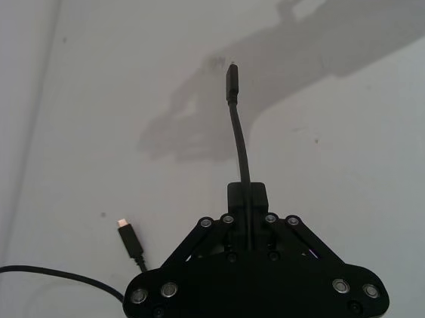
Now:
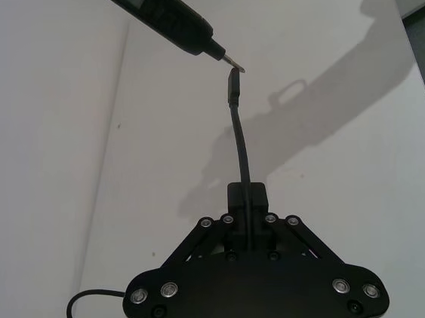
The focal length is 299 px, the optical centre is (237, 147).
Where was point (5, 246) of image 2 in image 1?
out of view
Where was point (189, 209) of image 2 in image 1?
[142, 148]
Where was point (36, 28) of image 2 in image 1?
out of view
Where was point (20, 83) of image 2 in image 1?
out of view
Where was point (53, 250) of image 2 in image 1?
out of view
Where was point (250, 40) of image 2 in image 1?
out of view
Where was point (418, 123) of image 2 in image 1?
out of view
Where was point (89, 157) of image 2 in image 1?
[13, 57]
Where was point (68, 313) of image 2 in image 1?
out of view
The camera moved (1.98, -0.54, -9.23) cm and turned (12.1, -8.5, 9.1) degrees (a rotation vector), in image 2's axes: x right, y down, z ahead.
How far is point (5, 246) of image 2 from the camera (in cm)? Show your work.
In image 1: out of view, so can't triangulate
Estimated depth ≈ 42.2 cm
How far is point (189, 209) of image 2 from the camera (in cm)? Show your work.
In image 1: (142, 148)
Lens distortion: small
With the camera's turn undone = (142, 148) rotated by (-12.1, 8.5, -9.1) degrees = (193, 222)
Parallax in y = 222 - 209 = 13 px
Pixels from centre = 222 - 147 = 75 px
Depth = (focal length × move down - pixels from centre × move ahead) / parallax = (299 × (-0.54) - 75 × (-9.23)) / 13 = (-161.46 - (-692.25)) / 13 = 530.79 / 13 = 40.8 cm
